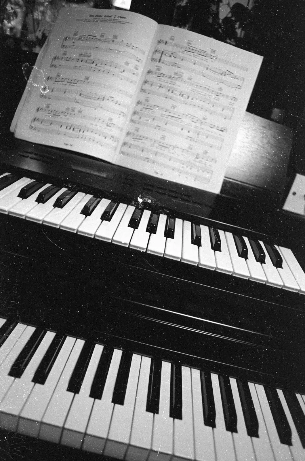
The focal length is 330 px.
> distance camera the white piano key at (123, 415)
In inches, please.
~17.4 inches
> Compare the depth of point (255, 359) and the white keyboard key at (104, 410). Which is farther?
Point (255, 359)
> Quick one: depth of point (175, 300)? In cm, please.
~49.8 centimetres
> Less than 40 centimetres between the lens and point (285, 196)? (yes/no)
No
